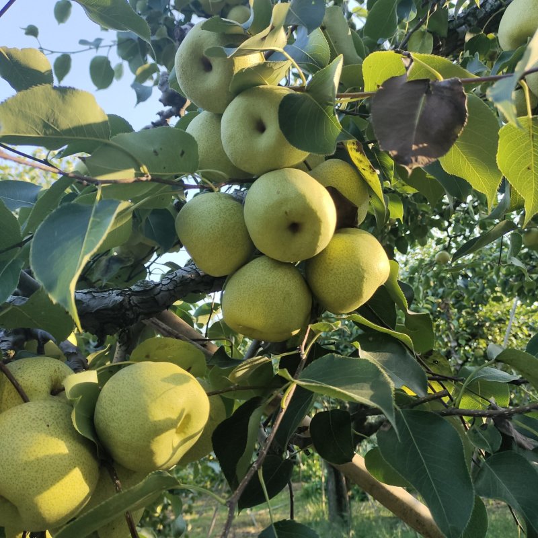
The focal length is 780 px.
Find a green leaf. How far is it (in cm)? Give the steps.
Location: (69, 248)
Edge pixels: (48, 292), (104, 200)
Size in the image = √((104 - 48)² + (292 - 200)²) = 108 px
Actual size ≈ 7.5 cm
Depth = focal length × actual size / size in the image = 780 × 7.5 / 108 = 54.2 cm
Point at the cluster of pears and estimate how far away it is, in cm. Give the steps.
Location: (269, 203)
Edge pixels: (194, 28), (309, 316)
Size in the image = √((309 - 194)² + (316 - 28)²) = 310 px
Actual size ≈ 27.4 cm
Depth = focal length × actual size / size in the image = 780 × 27.4 / 310 = 68.9 cm
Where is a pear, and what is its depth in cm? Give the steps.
Location: (150, 415)
Edge pixels: (104, 446), (198, 383)
Size in the image = √((198 - 104)² + (446 - 383)²) = 113 px
Actual size ≈ 9.0 cm
Depth = focal length × actual size / size in the image = 780 × 9.0 / 113 = 62.1 cm
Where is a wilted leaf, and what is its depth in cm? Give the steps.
Location: (418, 118)
Edge pixels: (375, 134), (465, 100)
Size in the image = √((465 - 375)² + (134 - 100)²) = 96 px
Actual size ≈ 6.7 cm
Depth = focal length × actual size / size in the image = 780 × 6.7 / 96 = 54.4 cm
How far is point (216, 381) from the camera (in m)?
0.765
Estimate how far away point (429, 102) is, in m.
0.549
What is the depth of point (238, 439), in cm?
68.3
